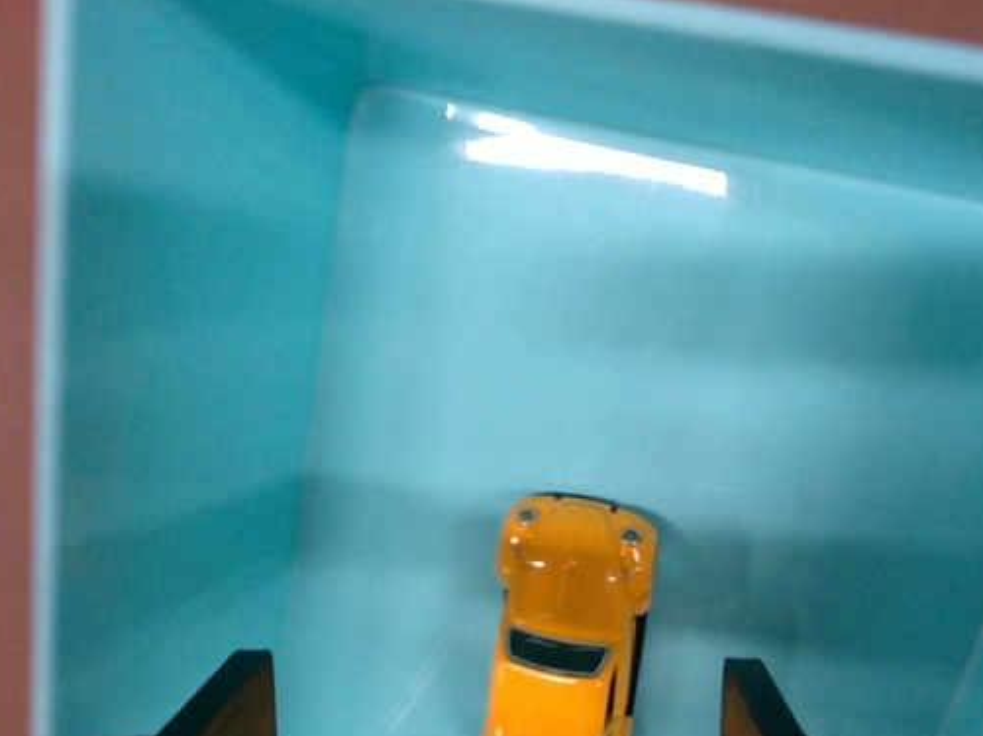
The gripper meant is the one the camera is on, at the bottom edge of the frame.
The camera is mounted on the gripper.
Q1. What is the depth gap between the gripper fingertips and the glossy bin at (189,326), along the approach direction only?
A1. Something like 1.4 inches.

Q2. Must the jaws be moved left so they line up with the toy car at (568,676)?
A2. no

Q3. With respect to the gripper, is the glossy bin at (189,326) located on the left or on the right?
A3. Left.

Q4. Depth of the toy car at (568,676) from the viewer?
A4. Maybe 8.4 inches.

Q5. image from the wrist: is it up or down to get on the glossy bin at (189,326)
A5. Go up.

